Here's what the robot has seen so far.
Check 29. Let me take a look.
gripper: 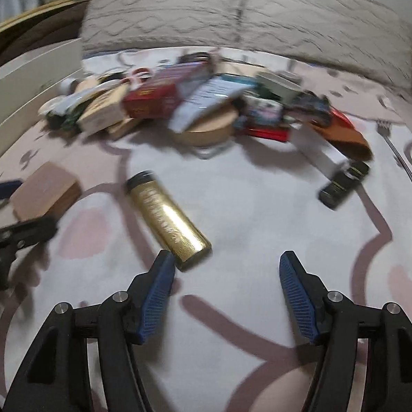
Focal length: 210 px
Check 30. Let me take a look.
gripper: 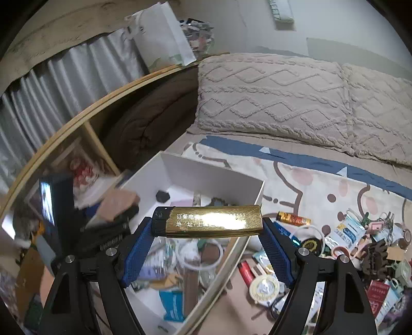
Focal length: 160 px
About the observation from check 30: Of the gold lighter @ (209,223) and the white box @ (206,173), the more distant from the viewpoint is the white box.
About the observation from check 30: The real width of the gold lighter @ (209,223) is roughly 0.02 m.
